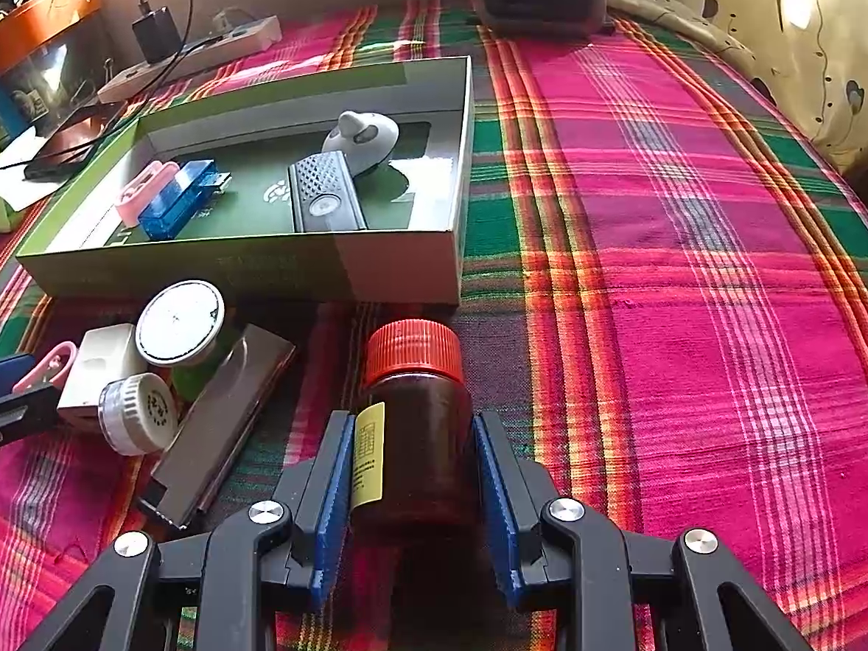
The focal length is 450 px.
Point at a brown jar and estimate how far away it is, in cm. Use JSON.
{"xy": [427, 490], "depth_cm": 9.3}
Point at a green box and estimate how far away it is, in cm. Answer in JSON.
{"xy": [242, 244], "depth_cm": 14.9}
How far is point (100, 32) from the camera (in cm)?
51.8
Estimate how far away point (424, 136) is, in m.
0.233
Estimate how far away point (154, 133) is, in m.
0.280
